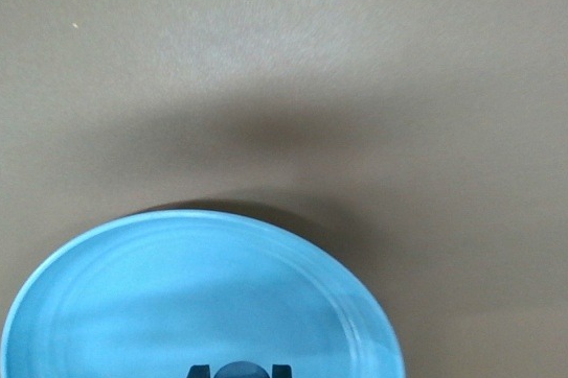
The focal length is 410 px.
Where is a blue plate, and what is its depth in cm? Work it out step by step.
Pixel: (155, 293)
Edge pixels: (3, 332), (384, 314)
Span in pixels = √((384 - 3)² + (332 - 314)²) = 381 px
Real span ≈ 17.4 cm
Distance = focal length × real span / span in pixels = 410 × 17.4 / 381 = 18.7 cm
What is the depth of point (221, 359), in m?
0.209
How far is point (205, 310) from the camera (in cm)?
20.0
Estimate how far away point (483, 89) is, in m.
0.168
